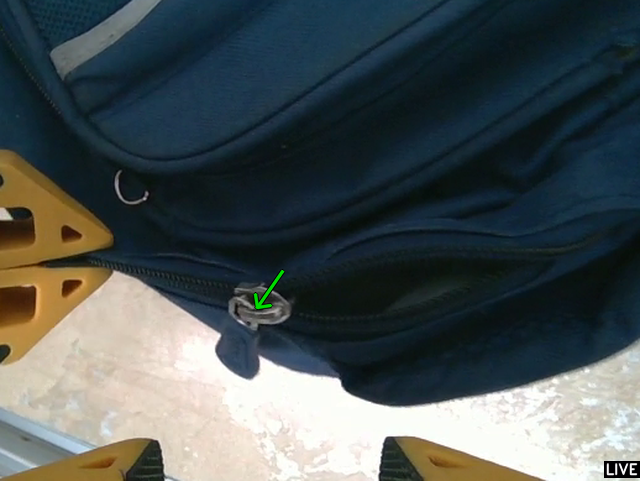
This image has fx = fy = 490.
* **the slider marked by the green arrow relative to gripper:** 0 cm left, 1 cm up and 3 cm forward
